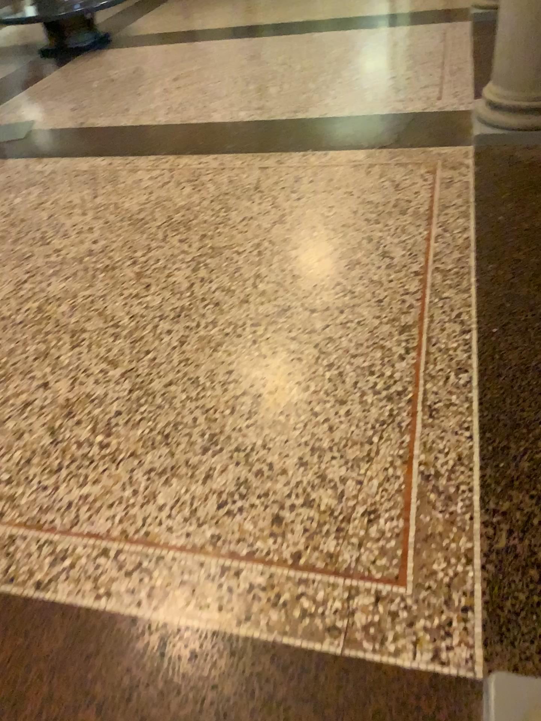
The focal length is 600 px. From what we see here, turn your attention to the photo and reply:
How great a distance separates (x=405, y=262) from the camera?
2.47 metres

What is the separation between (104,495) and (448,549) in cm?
96

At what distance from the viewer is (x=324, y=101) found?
4137 mm

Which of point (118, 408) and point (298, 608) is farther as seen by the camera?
point (118, 408)

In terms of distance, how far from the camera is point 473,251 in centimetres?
247

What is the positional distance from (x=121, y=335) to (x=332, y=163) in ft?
5.50

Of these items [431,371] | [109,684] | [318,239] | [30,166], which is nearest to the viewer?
[109,684]

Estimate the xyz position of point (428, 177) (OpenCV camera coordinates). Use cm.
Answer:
(81, -89, 304)

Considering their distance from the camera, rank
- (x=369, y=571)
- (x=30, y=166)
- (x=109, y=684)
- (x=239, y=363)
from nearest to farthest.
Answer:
(x=109, y=684) < (x=369, y=571) < (x=239, y=363) < (x=30, y=166)

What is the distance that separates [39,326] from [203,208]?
1081 millimetres

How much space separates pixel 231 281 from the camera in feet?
8.23

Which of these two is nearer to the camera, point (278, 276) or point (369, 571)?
point (369, 571)

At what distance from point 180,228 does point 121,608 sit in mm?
1934

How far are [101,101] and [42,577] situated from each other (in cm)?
425

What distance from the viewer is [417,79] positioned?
165 inches

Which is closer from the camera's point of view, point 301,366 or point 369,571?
point 369,571

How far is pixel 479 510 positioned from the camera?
5.07ft

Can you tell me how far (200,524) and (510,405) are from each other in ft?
3.16

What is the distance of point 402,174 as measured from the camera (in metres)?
3.10

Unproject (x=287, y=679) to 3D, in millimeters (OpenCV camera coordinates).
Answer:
(39, 703, 1287)

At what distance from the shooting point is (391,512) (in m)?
1.57

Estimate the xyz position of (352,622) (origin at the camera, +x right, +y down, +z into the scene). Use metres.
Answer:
(0.19, 0.61, 1.36)

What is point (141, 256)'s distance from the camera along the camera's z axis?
2.77 metres
